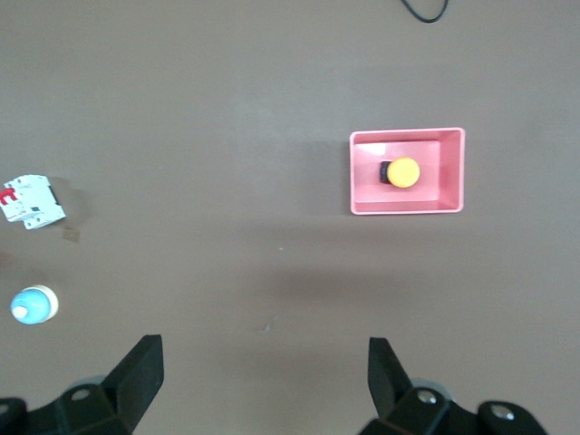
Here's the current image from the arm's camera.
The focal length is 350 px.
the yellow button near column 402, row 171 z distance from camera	44.8 centimetres.
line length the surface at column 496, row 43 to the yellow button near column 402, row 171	24.2 centimetres.
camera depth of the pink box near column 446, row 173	49.8 centimetres.
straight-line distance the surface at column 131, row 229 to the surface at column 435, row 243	48.3 centimetres.
